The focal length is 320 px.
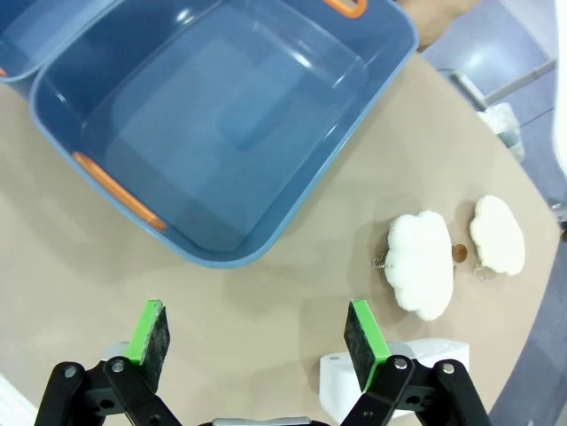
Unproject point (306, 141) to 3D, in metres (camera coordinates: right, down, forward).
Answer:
(0.022, -0.074, 0.299)

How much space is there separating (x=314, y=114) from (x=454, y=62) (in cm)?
155.3

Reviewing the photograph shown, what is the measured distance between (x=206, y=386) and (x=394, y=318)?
0.630 feet

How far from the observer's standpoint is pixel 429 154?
13.04 inches

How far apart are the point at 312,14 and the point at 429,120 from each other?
18.0 centimetres

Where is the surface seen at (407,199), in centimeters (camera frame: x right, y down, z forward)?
(12.8, -2.1, 31.7)

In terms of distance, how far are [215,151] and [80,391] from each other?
0.23 m

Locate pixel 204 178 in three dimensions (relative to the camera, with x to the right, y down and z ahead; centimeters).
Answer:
(-7.0, -3.5, 27.5)

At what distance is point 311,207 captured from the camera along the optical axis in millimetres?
294

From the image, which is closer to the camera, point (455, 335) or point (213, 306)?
point (213, 306)

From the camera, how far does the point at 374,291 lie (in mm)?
297

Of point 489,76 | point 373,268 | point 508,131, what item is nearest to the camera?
point 373,268

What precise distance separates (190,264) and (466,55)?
1841 mm

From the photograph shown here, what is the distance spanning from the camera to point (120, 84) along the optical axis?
0.861 ft

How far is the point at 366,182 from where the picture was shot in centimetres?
30.9

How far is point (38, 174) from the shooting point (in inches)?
9.51

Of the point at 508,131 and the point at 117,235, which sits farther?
the point at 508,131

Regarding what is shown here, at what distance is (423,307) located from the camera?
10.94 inches

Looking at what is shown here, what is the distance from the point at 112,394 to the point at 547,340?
1.96 m

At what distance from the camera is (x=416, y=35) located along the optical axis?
239 mm

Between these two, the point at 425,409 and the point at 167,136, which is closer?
the point at 425,409

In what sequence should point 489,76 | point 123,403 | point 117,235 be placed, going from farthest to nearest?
point 489,76 > point 117,235 > point 123,403

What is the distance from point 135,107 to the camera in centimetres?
26.7
